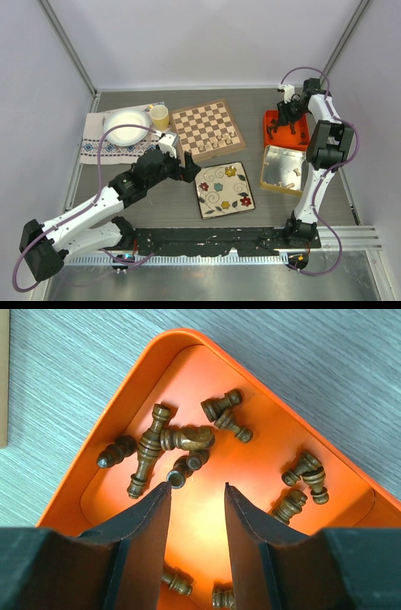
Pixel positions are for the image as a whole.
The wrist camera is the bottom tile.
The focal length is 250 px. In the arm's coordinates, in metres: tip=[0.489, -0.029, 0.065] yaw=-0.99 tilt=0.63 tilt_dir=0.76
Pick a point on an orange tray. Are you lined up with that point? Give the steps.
Orange tray: pixel (109, 435)
Spot straight below the gripper: (205, 467)
Error right in the image ~ -0.063 m
Error up in the image ~ 0.028 m
Image right, in the arm's axes = (cos(yaw), sin(yaw)) = (cos(-0.99), sin(-0.99)) = (0.549, -0.836)
Image up, in the arm's axes = (-sin(yaw), cos(yaw)) = (0.836, 0.549)
Move = error right * image right + error up * image up = -0.063 * (0.549, -0.836) + 0.028 * (0.836, 0.549) = (-0.011, 0.068) m
Target = tip + move = (0.489, -0.029) + (-0.011, 0.068) = (0.478, 0.039) m
Length of the move = sqrt((-0.011)**2 + 0.068**2) = 0.069 m
Lined up (within 0.02 m)? 0.069 >= 0.02, so no
